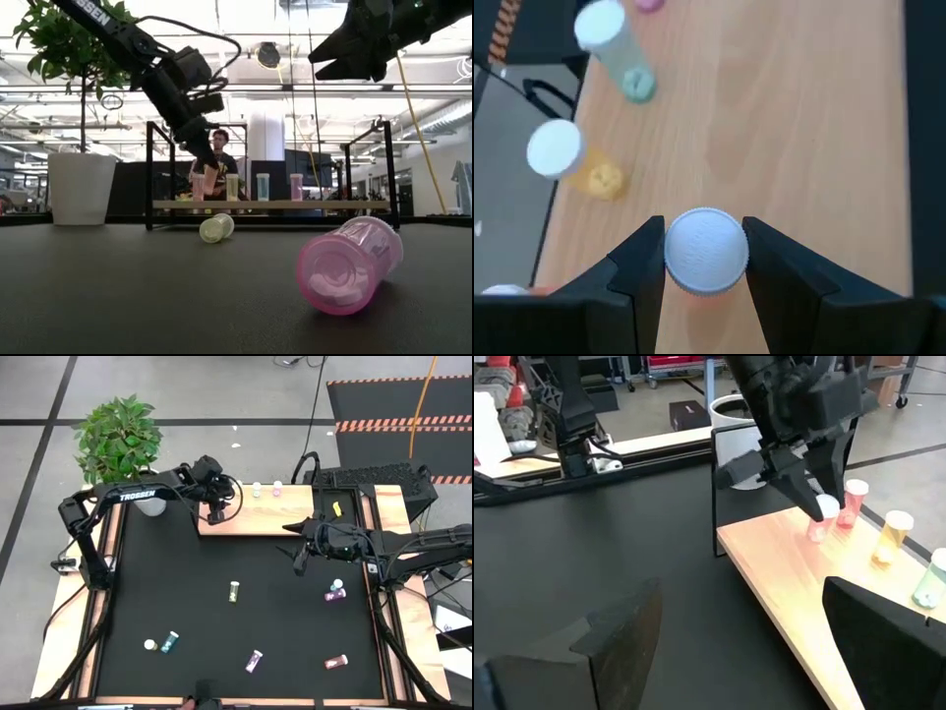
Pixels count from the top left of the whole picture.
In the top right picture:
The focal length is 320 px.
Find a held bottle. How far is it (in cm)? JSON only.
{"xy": [707, 252], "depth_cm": 9.6}
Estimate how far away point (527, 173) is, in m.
1.279
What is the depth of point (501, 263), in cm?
119.9
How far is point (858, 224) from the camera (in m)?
0.157
